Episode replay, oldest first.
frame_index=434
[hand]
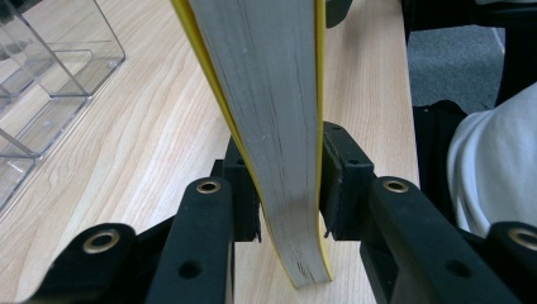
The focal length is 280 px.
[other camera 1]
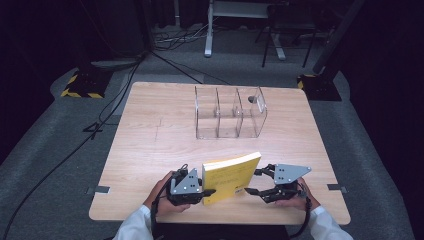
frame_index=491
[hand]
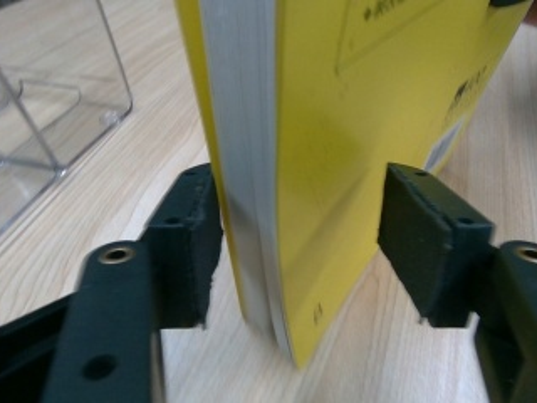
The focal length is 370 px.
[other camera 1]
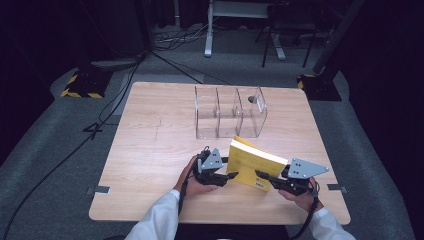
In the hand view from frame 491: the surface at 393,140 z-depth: 12 centimeters
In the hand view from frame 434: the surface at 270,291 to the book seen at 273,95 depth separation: 10 centimeters
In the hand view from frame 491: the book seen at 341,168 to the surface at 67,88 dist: 21 centimeters
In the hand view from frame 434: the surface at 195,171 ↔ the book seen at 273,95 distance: 17 centimeters
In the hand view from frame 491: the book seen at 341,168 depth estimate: 10 centimeters
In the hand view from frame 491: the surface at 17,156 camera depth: 22 centimeters
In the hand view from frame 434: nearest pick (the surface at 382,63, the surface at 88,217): the surface at 88,217
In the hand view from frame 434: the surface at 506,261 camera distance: 6 centimeters
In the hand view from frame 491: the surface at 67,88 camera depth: 23 centimeters
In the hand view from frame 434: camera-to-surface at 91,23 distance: 28 centimeters
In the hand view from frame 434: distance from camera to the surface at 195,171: 21 centimeters
